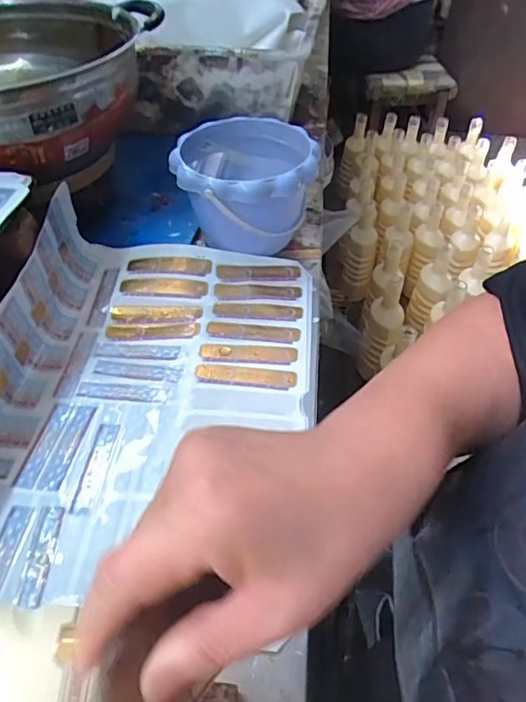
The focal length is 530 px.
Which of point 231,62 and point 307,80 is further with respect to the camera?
point 307,80

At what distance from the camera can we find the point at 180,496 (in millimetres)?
187

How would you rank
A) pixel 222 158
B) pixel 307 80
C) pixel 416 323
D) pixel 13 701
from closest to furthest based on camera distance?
pixel 13 701
pixel 222 158
pixel 307 80
pixel 416 323

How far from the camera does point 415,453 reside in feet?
0.761

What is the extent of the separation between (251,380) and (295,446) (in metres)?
0.266

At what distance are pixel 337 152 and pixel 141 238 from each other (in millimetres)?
1542

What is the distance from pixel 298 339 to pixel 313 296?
68mm

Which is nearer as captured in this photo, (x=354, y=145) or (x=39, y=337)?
(x=39, y=337)

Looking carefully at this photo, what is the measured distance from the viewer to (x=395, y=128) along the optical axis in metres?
1.598

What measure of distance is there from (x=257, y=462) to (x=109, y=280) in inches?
16.67

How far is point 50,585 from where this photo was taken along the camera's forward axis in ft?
1.189

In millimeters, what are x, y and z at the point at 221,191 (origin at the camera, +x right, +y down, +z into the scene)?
(-40, -153, 513)

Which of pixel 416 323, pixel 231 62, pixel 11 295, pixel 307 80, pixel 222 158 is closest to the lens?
pixel 11 295

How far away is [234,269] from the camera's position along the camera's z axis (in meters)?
0.586

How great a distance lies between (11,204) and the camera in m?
0.453

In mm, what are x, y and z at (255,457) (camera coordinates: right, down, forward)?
(-3, 41, 204)

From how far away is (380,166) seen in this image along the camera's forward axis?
157.9cm

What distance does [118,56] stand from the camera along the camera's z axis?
1.765 feet

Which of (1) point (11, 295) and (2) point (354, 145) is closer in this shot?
(1) point (11, 295)

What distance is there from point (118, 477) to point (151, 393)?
90 millimetres

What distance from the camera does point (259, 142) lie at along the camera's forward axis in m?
0.617

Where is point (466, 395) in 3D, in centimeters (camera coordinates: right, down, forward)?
(10.5, 2.3, 27.4)

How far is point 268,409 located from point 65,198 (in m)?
0.304
